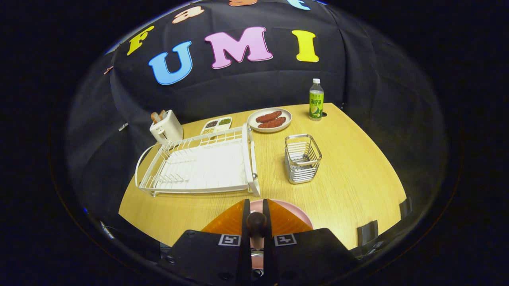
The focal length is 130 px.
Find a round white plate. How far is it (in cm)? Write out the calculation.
Position in the image: (264, 111)
Endpoints: (247, 120), (291, 120)
Span in pixels = 291 - 247 = 44 px
Physical span ≈ 19.0 cm
Depth = focal length · physical span / span in pixels = 130 · 19.0 / 44 = 56.1 cm
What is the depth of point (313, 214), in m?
0.243
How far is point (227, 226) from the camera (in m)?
0.084
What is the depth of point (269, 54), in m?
0.520
